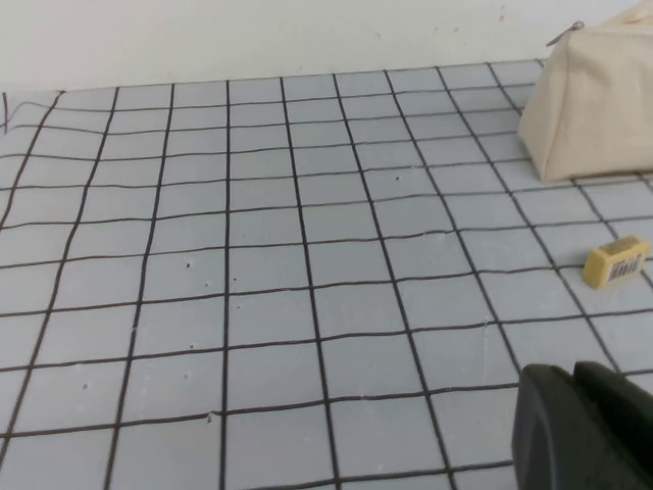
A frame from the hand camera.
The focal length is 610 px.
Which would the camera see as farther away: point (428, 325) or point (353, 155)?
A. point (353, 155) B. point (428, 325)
A

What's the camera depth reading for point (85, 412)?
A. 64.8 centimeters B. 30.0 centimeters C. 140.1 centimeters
B

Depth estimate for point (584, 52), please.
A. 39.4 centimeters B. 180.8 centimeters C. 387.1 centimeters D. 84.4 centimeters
A

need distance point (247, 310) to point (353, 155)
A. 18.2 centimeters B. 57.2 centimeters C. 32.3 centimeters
A

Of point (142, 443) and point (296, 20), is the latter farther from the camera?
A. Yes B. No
A

